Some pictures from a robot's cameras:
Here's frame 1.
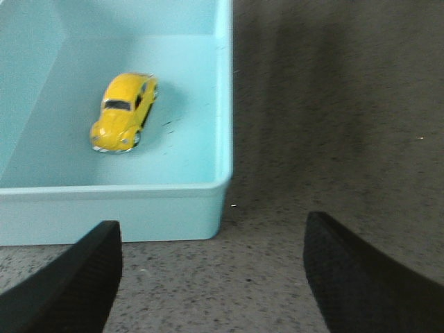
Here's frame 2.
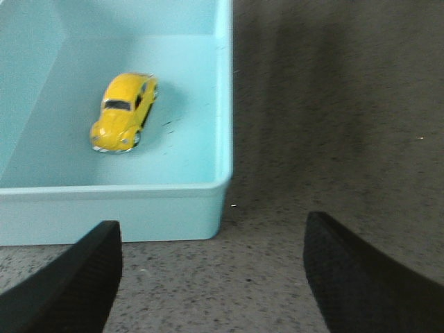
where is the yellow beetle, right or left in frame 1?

left

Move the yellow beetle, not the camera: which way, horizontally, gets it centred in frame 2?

right

